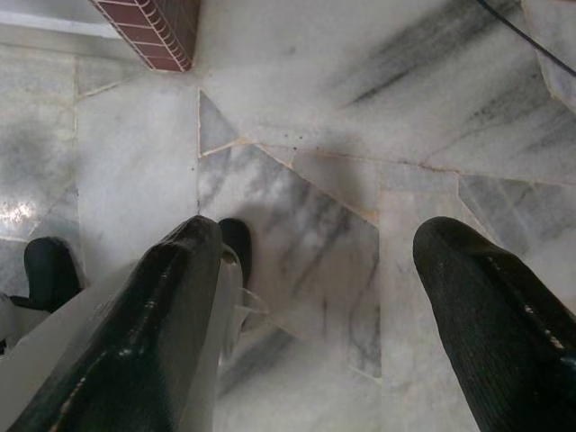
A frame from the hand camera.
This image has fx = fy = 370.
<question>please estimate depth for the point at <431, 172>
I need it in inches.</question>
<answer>roughly 25.1 in</answer>
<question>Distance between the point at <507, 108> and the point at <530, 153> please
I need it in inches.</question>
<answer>roughly 3.5 in</answer>
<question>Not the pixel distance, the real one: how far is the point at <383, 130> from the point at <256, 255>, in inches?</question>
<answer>roughly 12.2 in</answer>
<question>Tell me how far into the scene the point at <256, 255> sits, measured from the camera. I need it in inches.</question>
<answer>roughly 25.1 in</answer>
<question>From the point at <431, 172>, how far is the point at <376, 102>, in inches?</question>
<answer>roughly 6.1 in</answer>
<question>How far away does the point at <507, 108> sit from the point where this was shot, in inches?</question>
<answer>roughly 25.0 in</answer>
